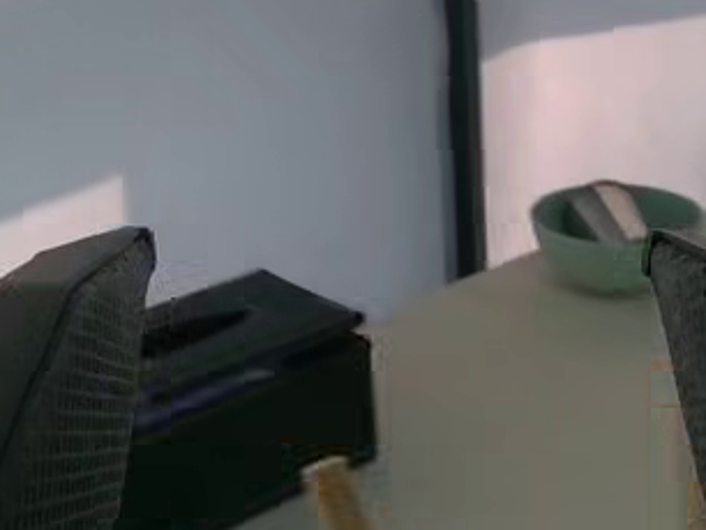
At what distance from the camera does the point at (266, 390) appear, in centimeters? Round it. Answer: Roughly 52 centimeters
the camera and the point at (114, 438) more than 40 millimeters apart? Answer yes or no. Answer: Yes
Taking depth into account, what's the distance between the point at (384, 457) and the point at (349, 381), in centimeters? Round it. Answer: Roughly 6 centimeters
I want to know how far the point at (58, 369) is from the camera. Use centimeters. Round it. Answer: Roughly 7 centimeters
